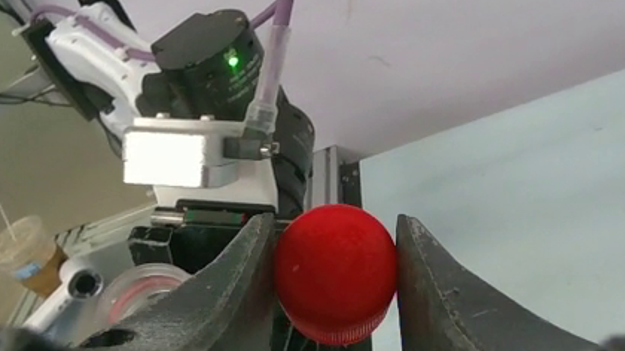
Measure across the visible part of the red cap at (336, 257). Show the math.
Actual size ≈ 3.2 cm
Edge pixels: (336, 205), (336, 344)
Size in pixels = 344 − 205 = 139 px
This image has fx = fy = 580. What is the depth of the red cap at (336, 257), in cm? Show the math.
Depth = focal length × actual size / size in pixels = 580 × 3.2 / 139 = 13.4 cm
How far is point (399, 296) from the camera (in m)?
0.134
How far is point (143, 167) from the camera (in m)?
0.242
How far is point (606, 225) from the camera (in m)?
0.630
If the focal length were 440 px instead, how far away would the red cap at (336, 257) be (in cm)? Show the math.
Depth = focal length × actual size / size in pixels = 440 × 3.2 / 139 = 10.1 cm
